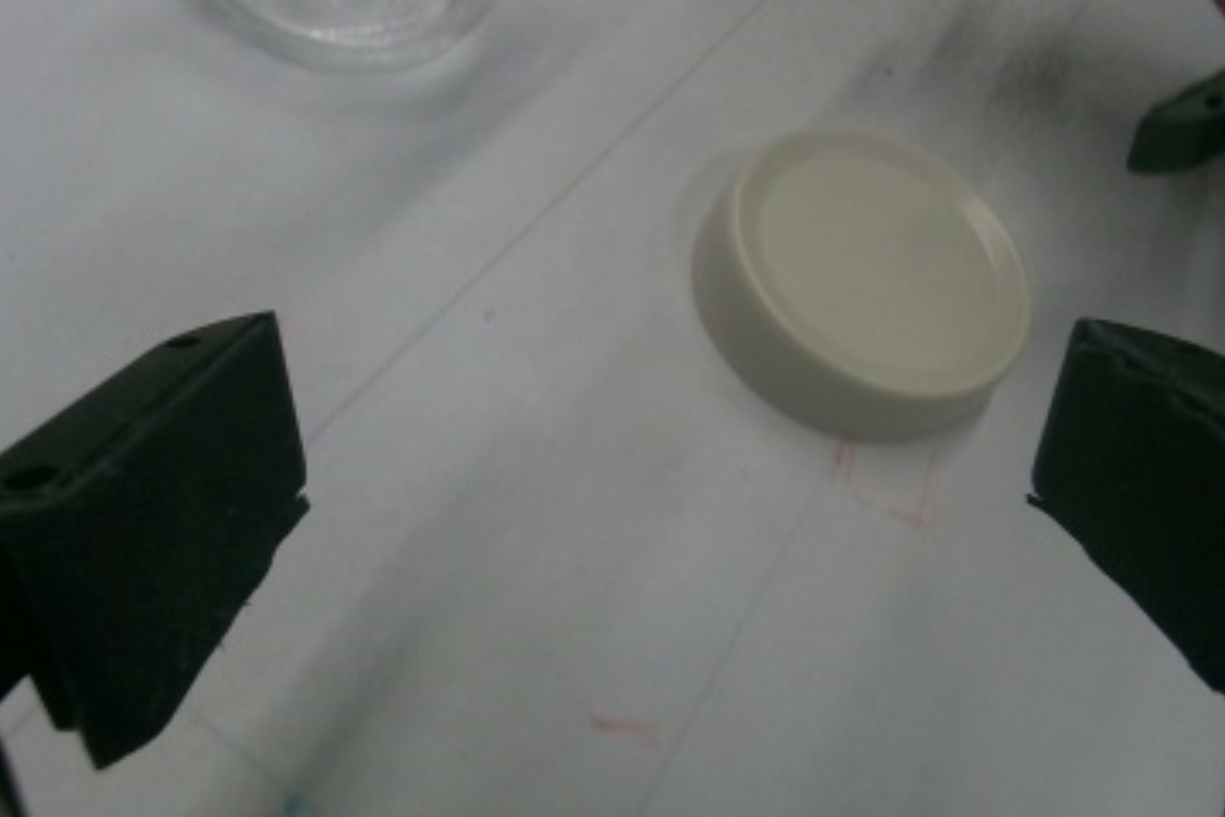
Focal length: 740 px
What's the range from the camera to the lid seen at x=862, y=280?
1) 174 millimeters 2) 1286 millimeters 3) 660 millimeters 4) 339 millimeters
1) 174 millimeters

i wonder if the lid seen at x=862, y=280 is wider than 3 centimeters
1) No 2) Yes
2) Yes

